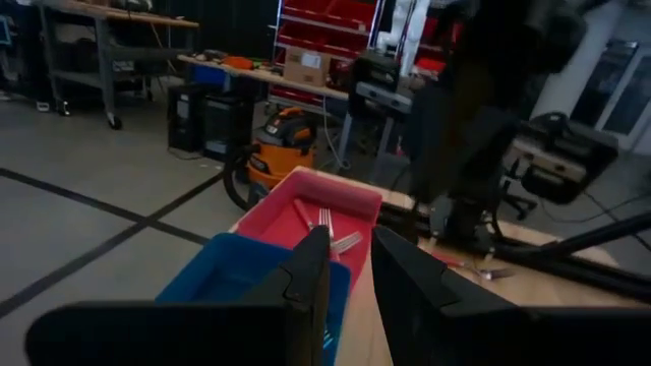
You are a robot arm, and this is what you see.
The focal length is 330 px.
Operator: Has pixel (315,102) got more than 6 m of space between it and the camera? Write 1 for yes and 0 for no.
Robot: 0
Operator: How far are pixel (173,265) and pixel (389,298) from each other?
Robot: 1.76 m
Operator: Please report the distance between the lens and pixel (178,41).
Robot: 3.68 m
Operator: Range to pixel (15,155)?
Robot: 2.26 m
